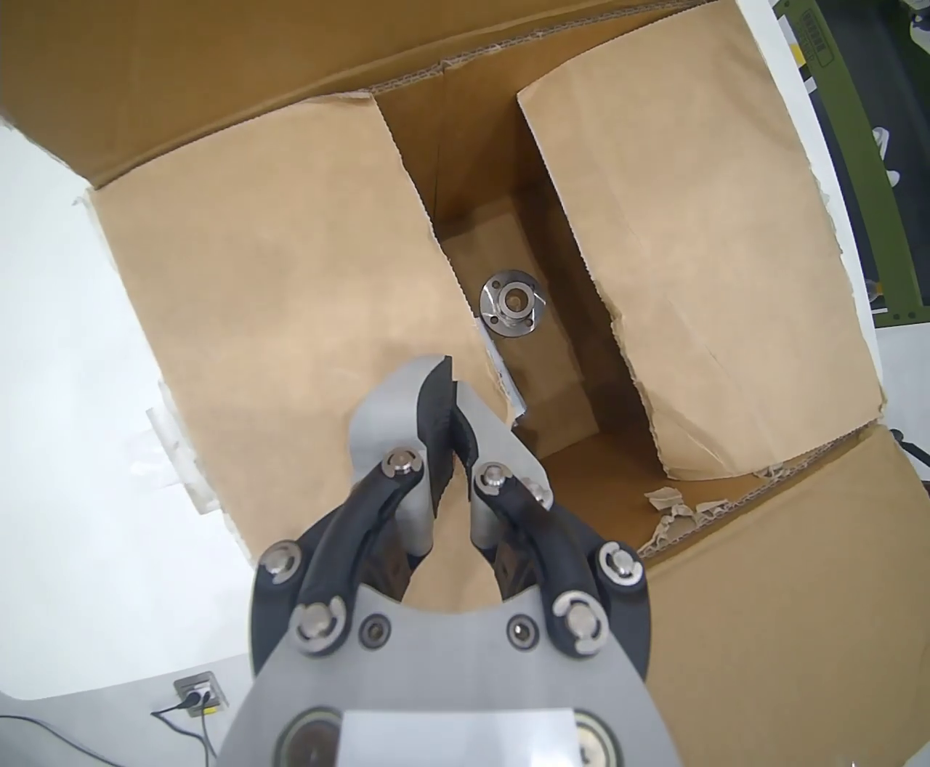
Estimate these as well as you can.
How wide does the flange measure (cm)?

Around 5.8 centimetres.

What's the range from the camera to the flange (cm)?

Around 29.4 centimetres.

